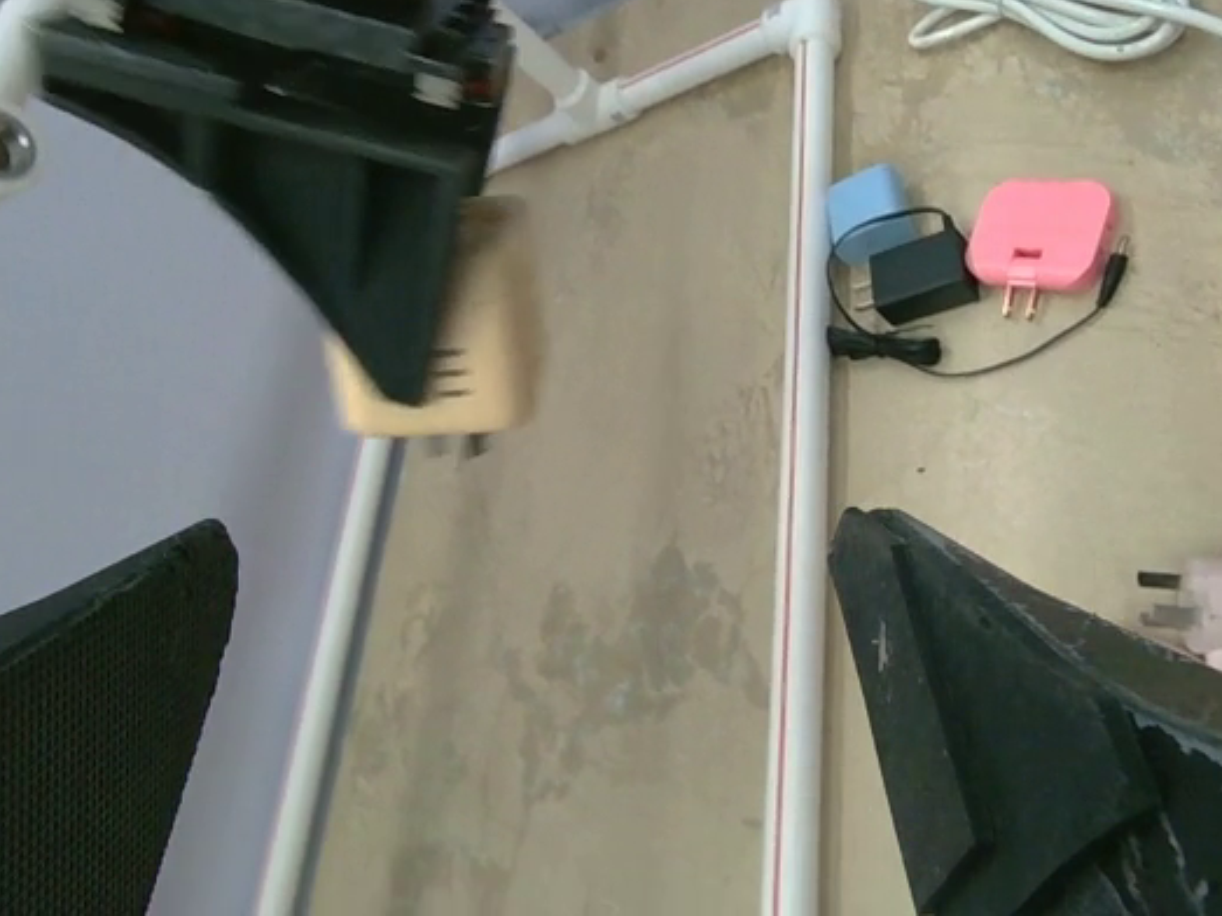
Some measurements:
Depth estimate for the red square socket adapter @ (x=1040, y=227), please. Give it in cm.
50 centimetres.
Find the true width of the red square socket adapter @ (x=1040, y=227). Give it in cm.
7 centimetres.
